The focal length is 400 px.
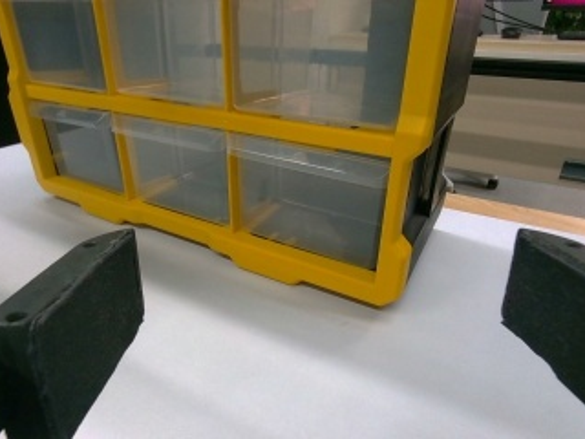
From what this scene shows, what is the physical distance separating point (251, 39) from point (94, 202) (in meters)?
0.231

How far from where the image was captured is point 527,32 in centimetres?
147.7

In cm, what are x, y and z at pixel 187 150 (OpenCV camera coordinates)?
(-8.4, -5.4, 31.4)

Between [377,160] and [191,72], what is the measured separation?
0.150 metres

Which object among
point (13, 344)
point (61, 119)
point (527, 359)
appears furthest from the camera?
point (61, 119)

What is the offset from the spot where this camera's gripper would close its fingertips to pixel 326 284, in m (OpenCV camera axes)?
(0.016, 0.039, 0.164)

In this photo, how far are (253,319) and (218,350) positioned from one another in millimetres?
34

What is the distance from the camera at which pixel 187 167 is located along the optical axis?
32.2 centimetres

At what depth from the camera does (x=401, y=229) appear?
9.58 inches

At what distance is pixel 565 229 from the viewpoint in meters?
0.424

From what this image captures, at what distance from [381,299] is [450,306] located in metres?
0.054

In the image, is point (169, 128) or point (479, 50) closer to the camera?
point (169, 128)

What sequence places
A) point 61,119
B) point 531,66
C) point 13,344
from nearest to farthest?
1. point 13,344
2. point 61,119
3. point 531,66

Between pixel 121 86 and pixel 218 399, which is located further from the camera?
pixel 121 86

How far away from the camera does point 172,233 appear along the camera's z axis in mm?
361

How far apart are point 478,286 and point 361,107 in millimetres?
163

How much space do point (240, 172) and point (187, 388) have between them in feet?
0.493

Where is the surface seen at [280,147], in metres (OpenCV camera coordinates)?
(-0.008, -0.047, 0.259)

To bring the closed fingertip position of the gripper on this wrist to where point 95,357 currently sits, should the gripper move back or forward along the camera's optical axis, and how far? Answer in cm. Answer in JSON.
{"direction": "back", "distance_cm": 3.6}

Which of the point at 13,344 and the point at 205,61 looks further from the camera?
the point at 205,61

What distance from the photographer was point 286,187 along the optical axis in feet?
0.925

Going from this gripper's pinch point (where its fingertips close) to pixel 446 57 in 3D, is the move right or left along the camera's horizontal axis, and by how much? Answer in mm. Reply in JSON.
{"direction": "right", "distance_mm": 72}

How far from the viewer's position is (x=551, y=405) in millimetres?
204

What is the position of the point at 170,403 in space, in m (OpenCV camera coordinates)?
(-0.063, 0.095, 0.202)

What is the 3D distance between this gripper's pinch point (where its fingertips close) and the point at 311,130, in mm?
145

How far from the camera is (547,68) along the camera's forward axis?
2.968 feet

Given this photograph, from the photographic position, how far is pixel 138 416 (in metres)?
0.196
